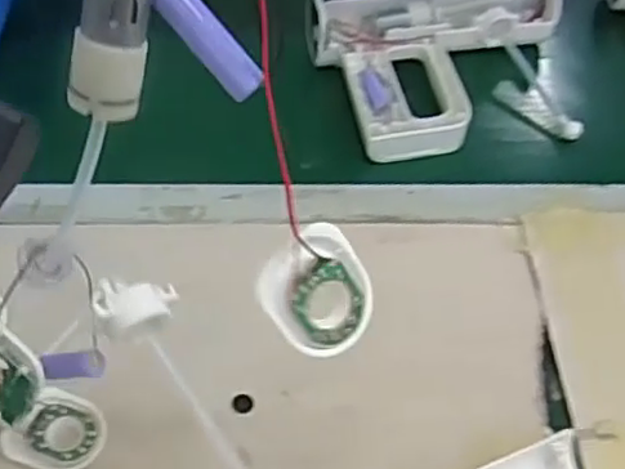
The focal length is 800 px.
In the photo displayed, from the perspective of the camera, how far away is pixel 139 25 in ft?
0.95

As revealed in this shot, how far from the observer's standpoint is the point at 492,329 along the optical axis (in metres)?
0.50

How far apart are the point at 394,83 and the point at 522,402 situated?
30.4cm

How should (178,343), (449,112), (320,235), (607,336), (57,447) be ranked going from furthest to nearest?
(449,112), (607,336), (178,343), (57,447), (320,235)

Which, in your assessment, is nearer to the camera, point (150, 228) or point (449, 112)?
point (150, 228)

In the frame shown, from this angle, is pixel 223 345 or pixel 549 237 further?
pixel 549 237

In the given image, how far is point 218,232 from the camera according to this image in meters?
0.51

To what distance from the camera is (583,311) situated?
547 millimetres

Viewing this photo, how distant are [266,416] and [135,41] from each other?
10.20 inches

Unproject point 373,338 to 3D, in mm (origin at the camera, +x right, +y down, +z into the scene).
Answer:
(37, 64, 494)

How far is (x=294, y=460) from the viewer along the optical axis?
470 mm

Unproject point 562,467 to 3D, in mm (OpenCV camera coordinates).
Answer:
(134, 126, 441)

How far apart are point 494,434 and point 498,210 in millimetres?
182

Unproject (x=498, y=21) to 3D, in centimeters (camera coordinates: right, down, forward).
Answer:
(16.1, -18.6, 74.8)

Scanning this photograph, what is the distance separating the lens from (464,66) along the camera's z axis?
0.77 m

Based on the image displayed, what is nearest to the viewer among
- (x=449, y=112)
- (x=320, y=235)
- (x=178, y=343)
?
(x=320, y=235)

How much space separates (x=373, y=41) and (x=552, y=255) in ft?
0.90

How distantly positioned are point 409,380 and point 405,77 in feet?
1.00

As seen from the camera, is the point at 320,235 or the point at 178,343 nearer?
the point at 320,235

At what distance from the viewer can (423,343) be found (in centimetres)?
49.1

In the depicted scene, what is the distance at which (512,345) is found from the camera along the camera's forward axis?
1.647 ft

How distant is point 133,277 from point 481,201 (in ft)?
0.86

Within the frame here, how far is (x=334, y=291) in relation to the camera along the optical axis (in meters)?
0.36
